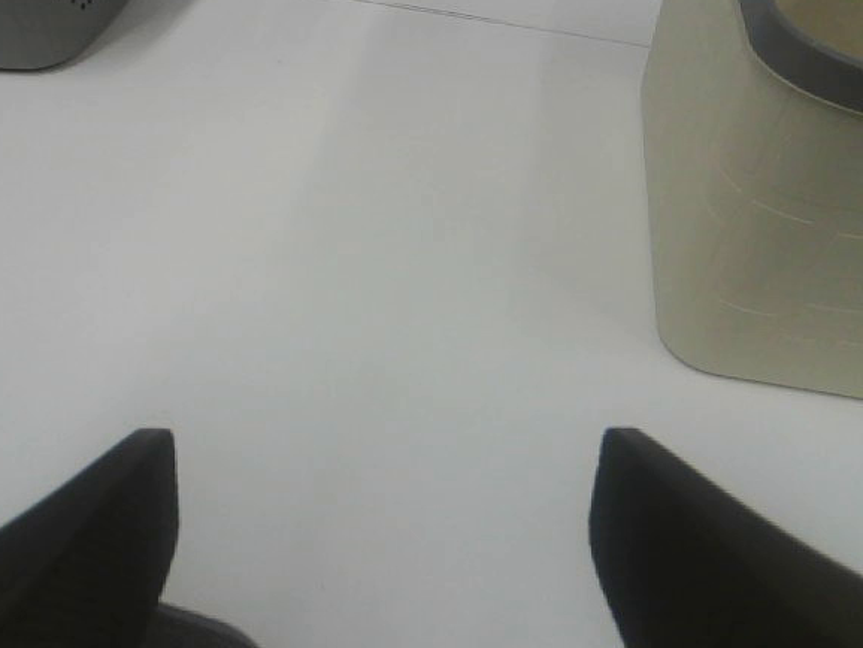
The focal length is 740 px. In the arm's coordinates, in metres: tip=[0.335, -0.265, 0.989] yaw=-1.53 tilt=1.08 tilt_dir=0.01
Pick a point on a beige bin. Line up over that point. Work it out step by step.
Beige bin: pixel (759, 196)
Spot straight below the gripper: below the image
Offset right in the image: about 0.139 m
Offset up in the image: about 0.141 m
Image right, in the arm's axes = (cos(yaw), sin(yaw)) = (cos(-1.53), sin(-1.53)) = (0.041, -0.999)
Image up, in the arm's axes = (-sin(yaw), cos(yaw)) = (0.999, 0.041)
Move = offset right * image right + offset up * image up = 0.139 * (0.041, -0.999) + 0.141 * (0.999, 0.041) = (0.147, -0.133) m
Target = tip + move = (0.335, -0.265) + (0.147, -0.133) = (0.482, -0.398) m
Length of the move = sqrt(0.147^2 + (-0.133)^2) = 0.198 m
Lined up already (within 0.02 m)? 0.198 >= 0.02, so no
